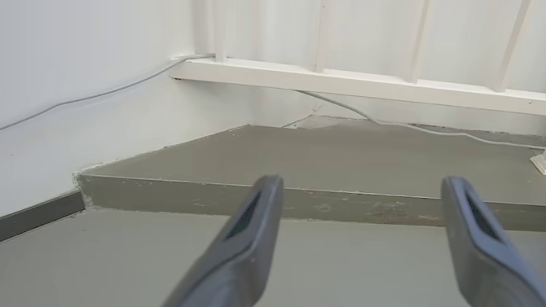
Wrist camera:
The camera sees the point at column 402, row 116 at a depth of 98 cm.
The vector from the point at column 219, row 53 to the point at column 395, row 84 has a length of 34 cm.
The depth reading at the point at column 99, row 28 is 67 cm.
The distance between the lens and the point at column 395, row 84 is 76 cm.
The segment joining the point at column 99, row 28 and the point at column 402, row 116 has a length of 67 cm.
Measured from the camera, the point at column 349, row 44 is 93 cm away.
